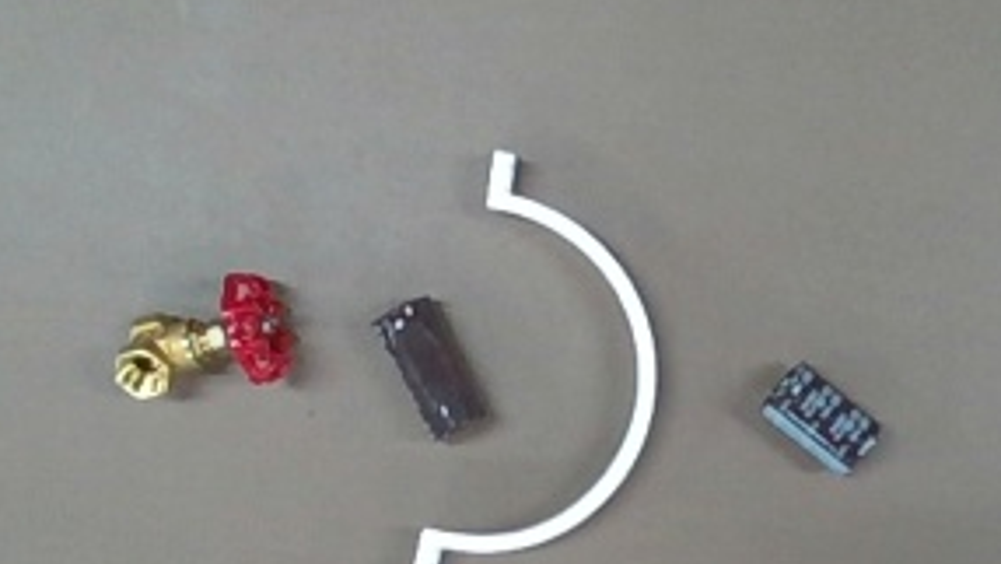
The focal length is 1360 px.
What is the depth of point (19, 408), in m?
0.650
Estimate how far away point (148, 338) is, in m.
0.616
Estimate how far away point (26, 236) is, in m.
0.641
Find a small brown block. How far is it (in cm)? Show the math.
Position in the image: (428, 373)
Opposite edges: (403, 307), (464, 425)
Apparent span = sqrt((464 - 403)^2 + (425 - 307)^2) = 133 px
Actual span: about 6.0 cm
Depth = focal length * actual span / apparent span = 1360 * 6.0 / 133 = 61.4 cm
